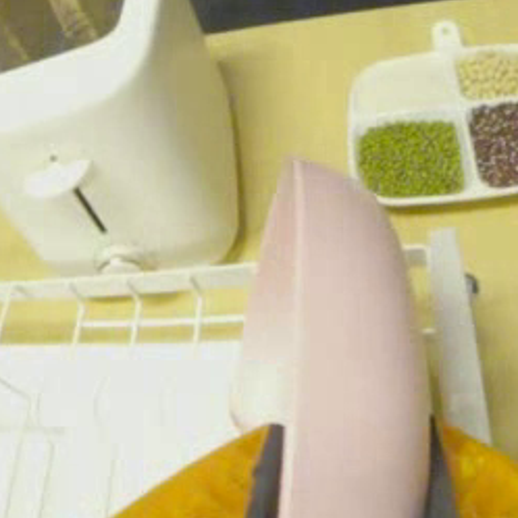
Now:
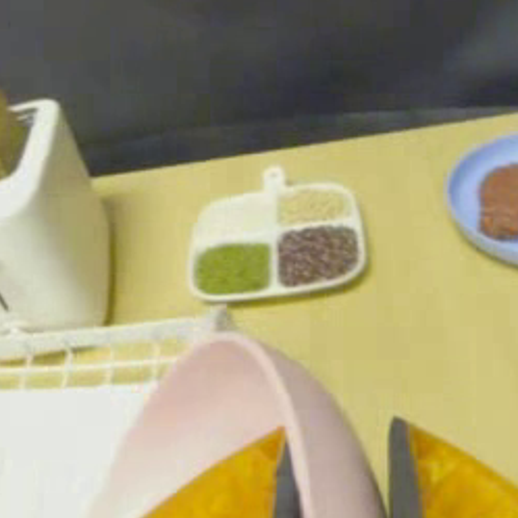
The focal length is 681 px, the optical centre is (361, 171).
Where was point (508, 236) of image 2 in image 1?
out of view
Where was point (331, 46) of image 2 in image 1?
out of view
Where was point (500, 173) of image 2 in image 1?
out of view
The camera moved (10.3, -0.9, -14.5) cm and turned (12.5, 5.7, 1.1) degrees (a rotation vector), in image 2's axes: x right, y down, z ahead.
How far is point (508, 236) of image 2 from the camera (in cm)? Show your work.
In image 1: out of view, so can't triangulate
Depth ≈ 56.6 cm
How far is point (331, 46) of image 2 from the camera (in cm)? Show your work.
In image 1: out of view, so can't triangulate
Depth ≈ 83.2 cm
